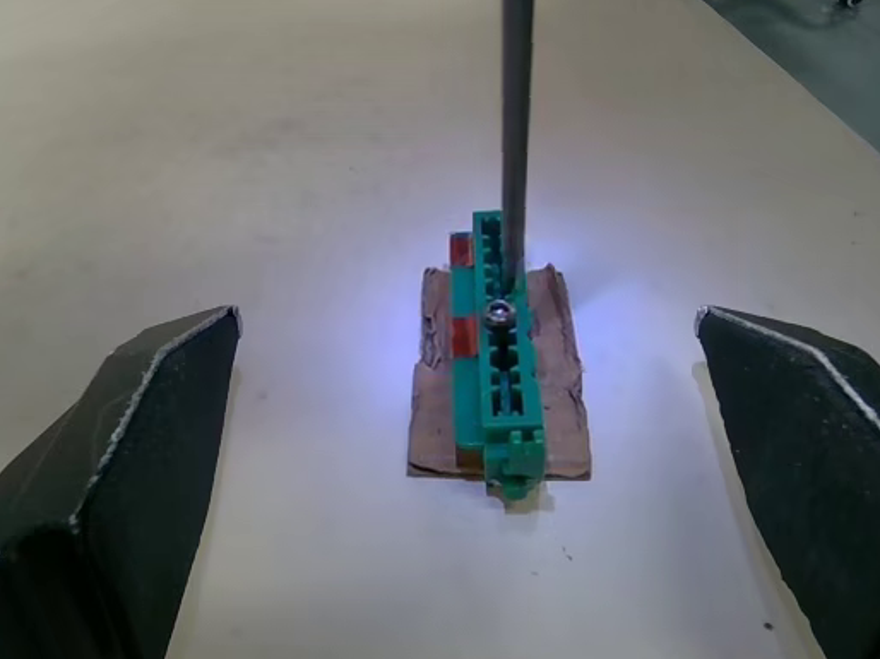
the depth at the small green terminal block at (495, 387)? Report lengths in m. I'd estimate 0.097 metres.
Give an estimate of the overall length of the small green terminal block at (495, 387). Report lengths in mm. Roughly 47 millimetres at its longest.
